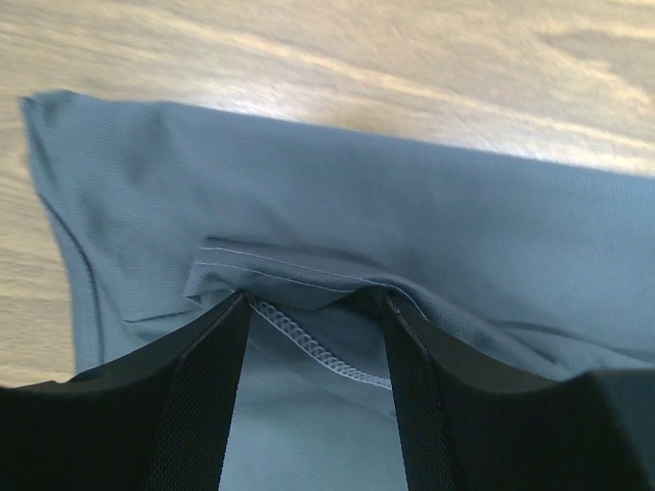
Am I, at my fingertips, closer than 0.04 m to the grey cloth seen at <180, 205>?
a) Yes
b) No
b) No
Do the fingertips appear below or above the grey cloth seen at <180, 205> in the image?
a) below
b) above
a) below
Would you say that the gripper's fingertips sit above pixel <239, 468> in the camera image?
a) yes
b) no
a) yes
